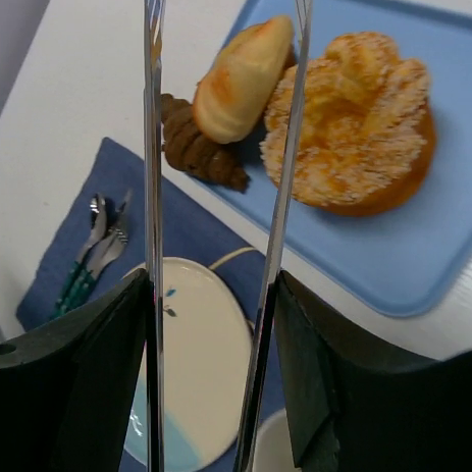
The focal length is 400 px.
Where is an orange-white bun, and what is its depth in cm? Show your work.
Position in the image: (232, 95)
Endpoints: (210, 138), (269, 20)
Size in the image = √((269 − 210)² + (138 − 20)²) = 132 px
Physical size ≈ 9.6 cm
Distance = focal length × physical size / size in the image = 400 × 9.6 / 132 = 29.1 cm
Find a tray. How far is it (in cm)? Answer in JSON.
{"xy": [398, 258], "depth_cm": 30.2}
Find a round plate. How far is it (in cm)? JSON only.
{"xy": [207, 345], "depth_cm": 38.3}
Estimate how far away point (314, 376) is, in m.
0.081
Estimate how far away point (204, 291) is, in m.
0.395
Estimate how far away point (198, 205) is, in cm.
41.9
